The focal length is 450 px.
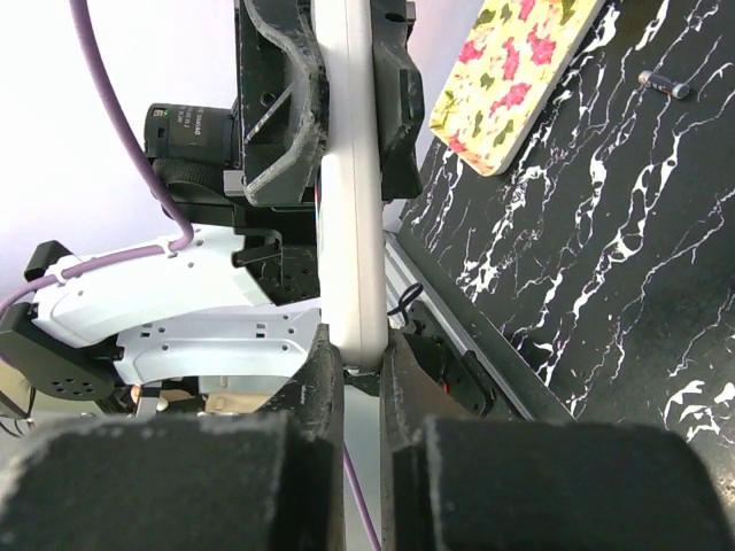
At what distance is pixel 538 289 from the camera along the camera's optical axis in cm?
42.0

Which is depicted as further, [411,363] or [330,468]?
[411,363]

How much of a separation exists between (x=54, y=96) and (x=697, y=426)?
0.735 metres

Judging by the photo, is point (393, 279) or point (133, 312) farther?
point (393, 279)

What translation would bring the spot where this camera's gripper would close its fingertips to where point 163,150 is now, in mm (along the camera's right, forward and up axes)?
(-110, 91, 89)

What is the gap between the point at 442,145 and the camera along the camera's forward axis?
64.1 cm

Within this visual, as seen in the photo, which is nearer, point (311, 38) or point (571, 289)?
point (311, 38)

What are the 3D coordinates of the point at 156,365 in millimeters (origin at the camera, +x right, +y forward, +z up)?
(-198, 412, -79)

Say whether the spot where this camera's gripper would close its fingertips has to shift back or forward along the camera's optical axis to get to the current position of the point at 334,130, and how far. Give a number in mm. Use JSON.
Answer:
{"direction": "back", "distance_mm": 27}

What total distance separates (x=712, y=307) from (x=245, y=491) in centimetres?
33.6

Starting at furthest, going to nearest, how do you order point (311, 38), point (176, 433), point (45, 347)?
point (45, 347) > point (311, 38) > point (176, 433)

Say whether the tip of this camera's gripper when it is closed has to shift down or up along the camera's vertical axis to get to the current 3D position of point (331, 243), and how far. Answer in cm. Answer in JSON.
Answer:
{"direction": "up", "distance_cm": 2.9}

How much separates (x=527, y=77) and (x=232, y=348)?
1.383 feet

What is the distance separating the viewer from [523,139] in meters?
0.477

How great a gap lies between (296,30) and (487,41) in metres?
0.525

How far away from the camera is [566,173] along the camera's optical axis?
16.45 inches

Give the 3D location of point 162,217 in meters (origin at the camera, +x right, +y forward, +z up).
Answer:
(-0.311, 0.664, 0.093)

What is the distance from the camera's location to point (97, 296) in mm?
333

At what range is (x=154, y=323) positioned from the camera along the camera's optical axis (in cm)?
41.3

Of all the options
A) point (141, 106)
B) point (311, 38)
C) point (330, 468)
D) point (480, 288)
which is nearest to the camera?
point (330, 468)

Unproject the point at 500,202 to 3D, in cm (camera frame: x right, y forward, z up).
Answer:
(14.2, 49.7, 8.6)

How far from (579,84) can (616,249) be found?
0.587ft

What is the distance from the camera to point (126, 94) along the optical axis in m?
0.576

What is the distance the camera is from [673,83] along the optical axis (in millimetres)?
331

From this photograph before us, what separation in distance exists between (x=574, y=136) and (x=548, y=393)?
0.237m

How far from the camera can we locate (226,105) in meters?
0.608

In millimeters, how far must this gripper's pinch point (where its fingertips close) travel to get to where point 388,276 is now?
554
